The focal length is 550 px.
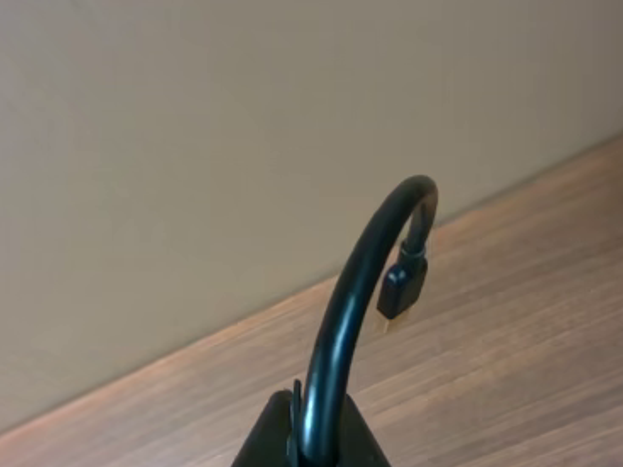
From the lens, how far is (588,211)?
1.702 feet

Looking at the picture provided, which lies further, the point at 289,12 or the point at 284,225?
the point at 284,225

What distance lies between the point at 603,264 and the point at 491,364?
13.4 centimetres

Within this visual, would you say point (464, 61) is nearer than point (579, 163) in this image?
Yes

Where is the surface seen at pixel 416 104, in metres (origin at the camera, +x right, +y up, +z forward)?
(0.094, 0.115, 0.485)

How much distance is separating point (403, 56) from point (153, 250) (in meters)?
0.293

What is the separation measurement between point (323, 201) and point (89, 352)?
0.313 m

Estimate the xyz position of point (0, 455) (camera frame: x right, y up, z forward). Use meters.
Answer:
(-0.366, -0.262, 0.652)

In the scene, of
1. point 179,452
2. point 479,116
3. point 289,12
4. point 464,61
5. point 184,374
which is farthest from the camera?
point 184,374

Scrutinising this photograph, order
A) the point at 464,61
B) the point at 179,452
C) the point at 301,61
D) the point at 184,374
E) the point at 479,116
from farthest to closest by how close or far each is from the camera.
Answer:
the point at 184,374
the point at 179,452
the point at 479,116
the point at 464,61
the point at 301,61

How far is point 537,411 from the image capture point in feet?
1.401

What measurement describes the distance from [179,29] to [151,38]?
2.1 centimetres

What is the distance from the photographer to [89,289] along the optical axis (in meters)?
0.550

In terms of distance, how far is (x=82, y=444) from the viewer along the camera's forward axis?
60.9cm

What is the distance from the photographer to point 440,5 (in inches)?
16.80

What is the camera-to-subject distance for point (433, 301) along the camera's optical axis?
0.530 m

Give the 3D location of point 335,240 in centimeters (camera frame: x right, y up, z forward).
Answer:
(2.5, -0.7, 57.6)

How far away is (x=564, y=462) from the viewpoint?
39.7cm

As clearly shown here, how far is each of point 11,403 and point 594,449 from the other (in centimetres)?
60.5

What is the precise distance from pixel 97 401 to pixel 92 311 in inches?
5.31

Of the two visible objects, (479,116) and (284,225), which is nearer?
(479,116)

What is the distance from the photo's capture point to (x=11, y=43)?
383mm

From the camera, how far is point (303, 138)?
1.588ft
